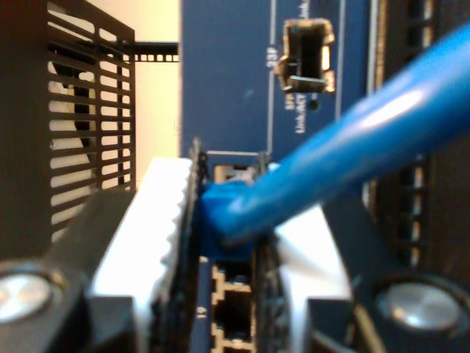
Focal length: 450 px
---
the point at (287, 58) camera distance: 114 millimetres
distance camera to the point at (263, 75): 116 millimetres
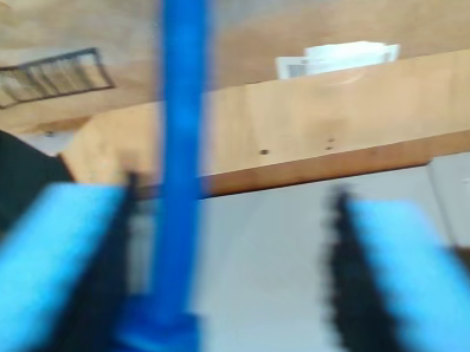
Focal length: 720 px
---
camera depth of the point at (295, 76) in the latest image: 458 millimetres
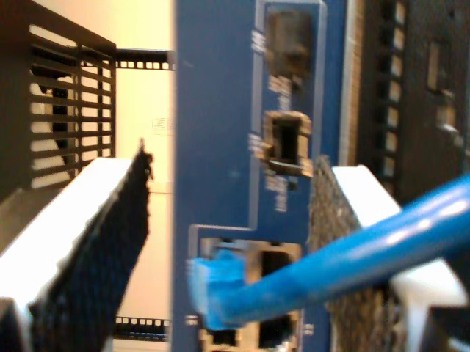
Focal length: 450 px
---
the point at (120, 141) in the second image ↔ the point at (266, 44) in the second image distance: 224 millimetres
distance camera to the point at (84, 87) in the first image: 442 millimetres
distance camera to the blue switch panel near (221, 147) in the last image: 127 millimetres
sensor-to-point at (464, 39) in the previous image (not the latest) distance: 440 millimetres
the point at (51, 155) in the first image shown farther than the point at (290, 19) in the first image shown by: 248 millimetres
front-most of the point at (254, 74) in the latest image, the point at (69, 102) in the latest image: The point at (254, 74) in the latest image
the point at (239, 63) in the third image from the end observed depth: 116 millimetres
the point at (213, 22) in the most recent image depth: 126 millimetres
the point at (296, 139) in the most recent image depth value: 126 millimetres
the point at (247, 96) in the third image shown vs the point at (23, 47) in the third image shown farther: The point at (23, 47) in the third image shown
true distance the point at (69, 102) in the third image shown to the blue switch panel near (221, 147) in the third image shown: 381 millimetres
